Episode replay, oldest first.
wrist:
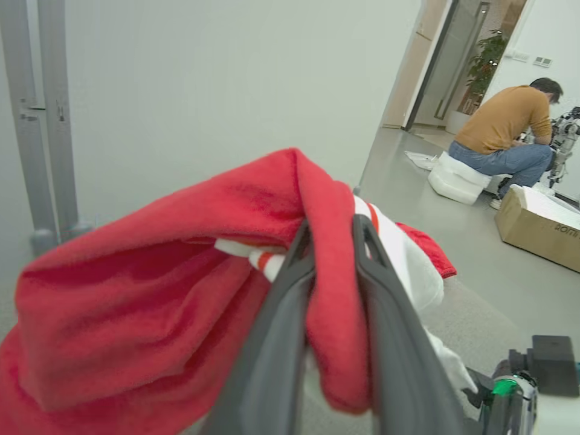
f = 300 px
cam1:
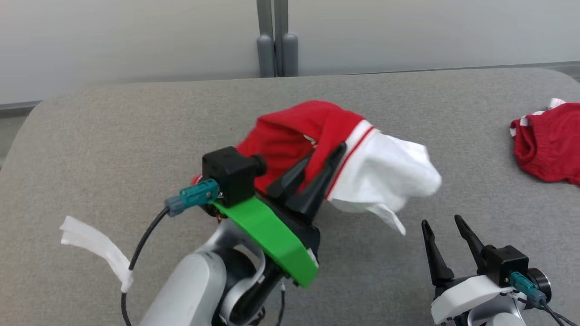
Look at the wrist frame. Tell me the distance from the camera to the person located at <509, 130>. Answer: 1.94 m
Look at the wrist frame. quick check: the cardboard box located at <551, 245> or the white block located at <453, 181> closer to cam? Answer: The cardboard box
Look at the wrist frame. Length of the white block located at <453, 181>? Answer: 0.39 m
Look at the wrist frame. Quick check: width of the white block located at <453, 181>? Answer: 0.27 m
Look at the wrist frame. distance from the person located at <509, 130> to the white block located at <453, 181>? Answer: 0.48 m
